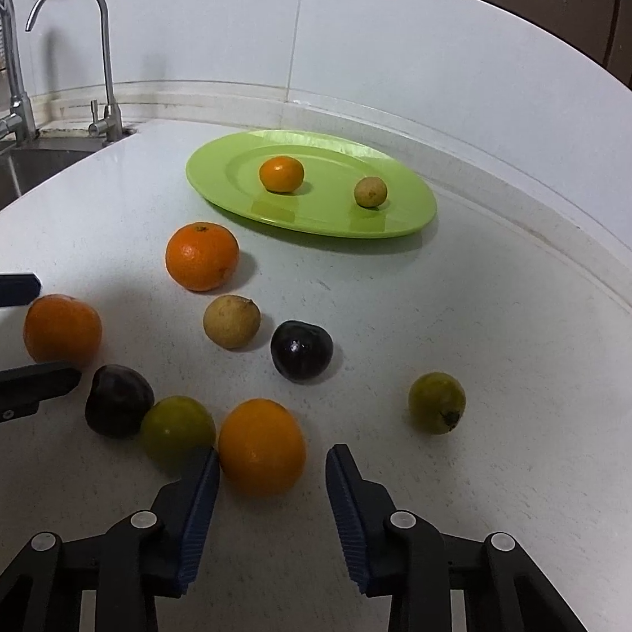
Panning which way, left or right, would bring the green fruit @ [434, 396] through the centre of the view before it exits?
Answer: Right
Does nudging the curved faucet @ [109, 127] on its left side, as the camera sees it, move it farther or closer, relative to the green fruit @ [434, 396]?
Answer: Closer
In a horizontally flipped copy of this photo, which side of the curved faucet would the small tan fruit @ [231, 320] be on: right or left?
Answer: Left
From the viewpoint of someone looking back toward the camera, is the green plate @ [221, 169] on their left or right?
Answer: Right
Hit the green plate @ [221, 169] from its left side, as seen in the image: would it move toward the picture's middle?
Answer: Yes
